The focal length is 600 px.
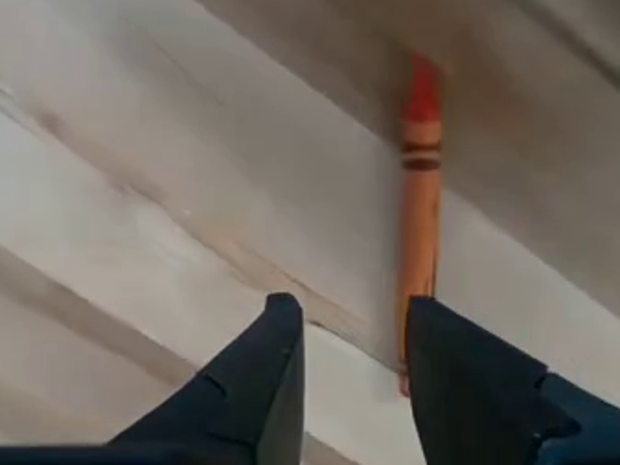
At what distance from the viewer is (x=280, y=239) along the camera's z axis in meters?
0.16

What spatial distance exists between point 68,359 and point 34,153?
0.219ft

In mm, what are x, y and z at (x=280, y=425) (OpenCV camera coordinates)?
(-4, 23, 72)

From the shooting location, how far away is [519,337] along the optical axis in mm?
165

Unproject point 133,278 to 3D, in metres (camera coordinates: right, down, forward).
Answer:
(-0.049, 0.013, 0.166)

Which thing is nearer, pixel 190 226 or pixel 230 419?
pixel 230 419

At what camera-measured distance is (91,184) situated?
0.504ft

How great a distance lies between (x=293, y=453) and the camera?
0.287 ft

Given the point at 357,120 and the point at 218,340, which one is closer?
the point at 357,120

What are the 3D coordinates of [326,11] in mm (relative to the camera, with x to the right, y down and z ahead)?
(4, -48, 129)

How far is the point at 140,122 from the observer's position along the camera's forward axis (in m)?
0.14

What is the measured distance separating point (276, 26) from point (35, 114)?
0.210 ft

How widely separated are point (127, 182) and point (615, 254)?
0.12 metres

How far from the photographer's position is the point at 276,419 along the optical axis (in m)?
0.07

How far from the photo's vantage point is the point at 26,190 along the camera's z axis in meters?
0.16

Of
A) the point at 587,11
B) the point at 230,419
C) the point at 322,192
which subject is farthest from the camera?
the point at 322,192

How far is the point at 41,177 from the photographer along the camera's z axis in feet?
0.50

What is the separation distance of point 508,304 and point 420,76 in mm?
67

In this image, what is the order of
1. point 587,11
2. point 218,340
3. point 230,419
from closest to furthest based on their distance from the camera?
point 230,419 → point 587,11 → point 218,340

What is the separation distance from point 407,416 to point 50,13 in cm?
14.6

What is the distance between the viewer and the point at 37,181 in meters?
0.15

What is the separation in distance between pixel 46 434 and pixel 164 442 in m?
0.17

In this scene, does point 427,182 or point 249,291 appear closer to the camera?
point 427,182
